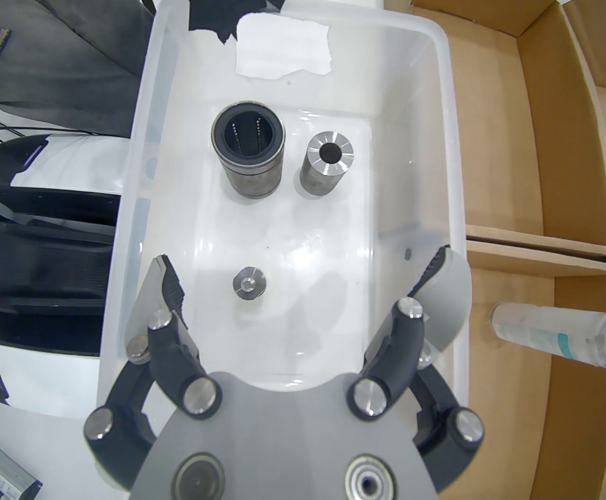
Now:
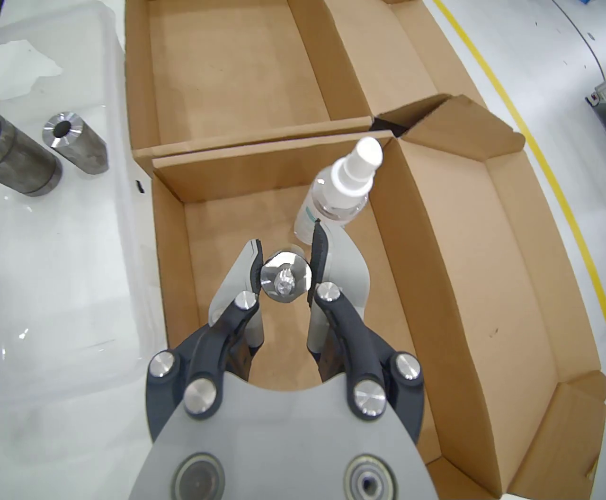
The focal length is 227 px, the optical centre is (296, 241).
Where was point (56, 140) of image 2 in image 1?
[325, 166]
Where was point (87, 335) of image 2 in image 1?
[277, 363]
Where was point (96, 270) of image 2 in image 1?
[300, 299]
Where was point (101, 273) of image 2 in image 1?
[304, 305]
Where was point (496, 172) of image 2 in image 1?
out of view
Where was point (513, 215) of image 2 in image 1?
out of view
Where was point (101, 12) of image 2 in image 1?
[429, 36]
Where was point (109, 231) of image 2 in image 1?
[319, 262]
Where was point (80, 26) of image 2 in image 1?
[392, 38]
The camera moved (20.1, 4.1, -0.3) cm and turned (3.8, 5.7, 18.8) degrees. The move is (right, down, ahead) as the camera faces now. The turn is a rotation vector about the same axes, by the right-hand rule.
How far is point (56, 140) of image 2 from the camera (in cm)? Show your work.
In image 1: (325, 166)
Lens distortion: too large to triangulate
Depth by eye ≈ 18.8 cm
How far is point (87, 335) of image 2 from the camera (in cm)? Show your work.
In image 1: (277, 363)
Lens distortion: too large to triangulate
Depth by eye ≈ 20.4 cm
